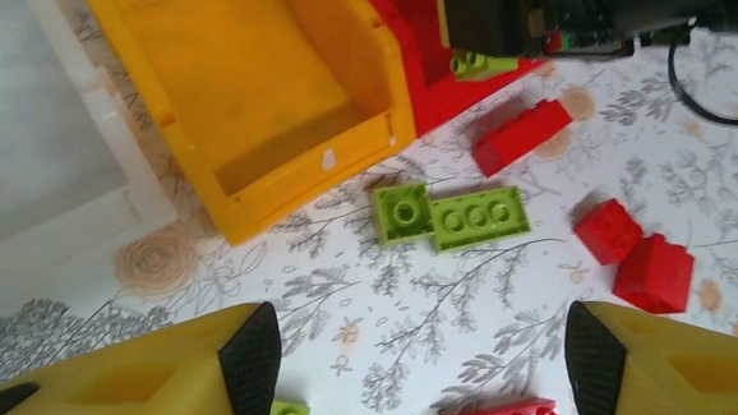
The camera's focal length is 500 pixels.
The white container at (x=81, y=190) lies roughly 247 millimeters from the fingertips.
